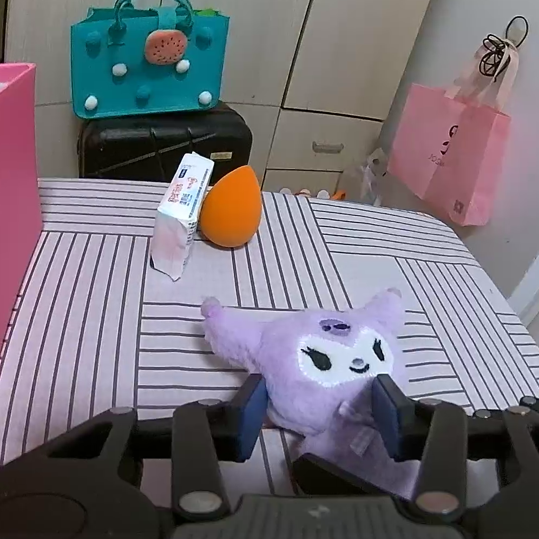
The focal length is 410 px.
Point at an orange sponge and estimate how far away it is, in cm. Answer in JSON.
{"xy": [229, 219], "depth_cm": 24.4}
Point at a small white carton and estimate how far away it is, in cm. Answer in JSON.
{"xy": [178, 210], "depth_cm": 20.6}
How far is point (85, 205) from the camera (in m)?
0.250
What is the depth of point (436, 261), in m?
0.330
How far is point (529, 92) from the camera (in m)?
0.696
